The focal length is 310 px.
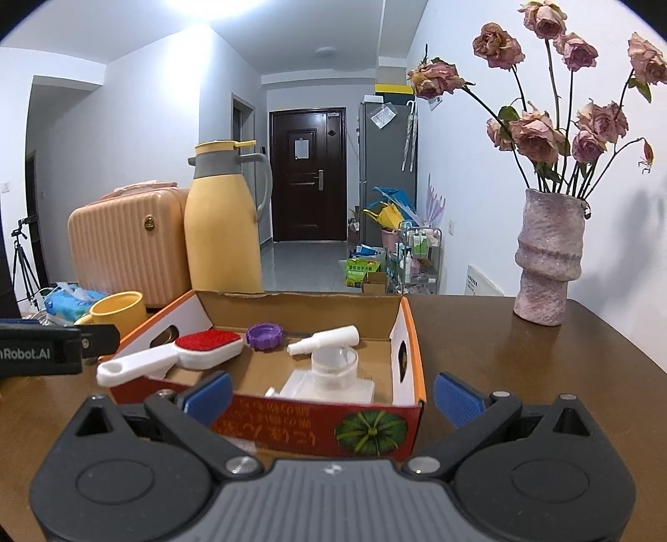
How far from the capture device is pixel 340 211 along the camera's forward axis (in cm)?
447.4

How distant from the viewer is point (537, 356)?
0.39m

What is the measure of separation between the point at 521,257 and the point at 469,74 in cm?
129.1

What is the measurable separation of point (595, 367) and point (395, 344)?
32.7 cm

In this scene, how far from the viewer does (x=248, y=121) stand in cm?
356.1

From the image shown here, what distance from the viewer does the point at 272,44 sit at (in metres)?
2.63

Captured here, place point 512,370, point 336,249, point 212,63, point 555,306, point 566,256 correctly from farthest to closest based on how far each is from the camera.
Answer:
point 336,249 > point 212,63 > point 555,306 > point 566,256 > point 512,370

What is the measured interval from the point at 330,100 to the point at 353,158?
3.214ft

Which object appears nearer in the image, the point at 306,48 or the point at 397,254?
the point at 397,254

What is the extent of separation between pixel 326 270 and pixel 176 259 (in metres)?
2.93

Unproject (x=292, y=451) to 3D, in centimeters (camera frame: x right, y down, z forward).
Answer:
(-3.8, 13.5, 25.4)

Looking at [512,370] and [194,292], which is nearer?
[512,370]

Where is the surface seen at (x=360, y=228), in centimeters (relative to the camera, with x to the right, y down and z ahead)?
(26.1, -74.3, 312.7)

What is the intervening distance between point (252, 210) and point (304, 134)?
169.02 inches

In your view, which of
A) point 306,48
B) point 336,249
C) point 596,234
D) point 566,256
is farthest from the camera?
point 336,249

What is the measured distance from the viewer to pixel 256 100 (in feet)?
11.91

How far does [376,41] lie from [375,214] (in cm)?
219.9

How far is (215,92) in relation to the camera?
242.6 cm

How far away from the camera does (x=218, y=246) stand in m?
0.49

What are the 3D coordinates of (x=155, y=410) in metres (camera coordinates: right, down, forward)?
(-0.050, 0.030, 0.072)

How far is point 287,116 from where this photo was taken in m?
4.03

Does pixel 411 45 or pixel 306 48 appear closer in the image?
pixel 411 45

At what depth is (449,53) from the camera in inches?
53.30
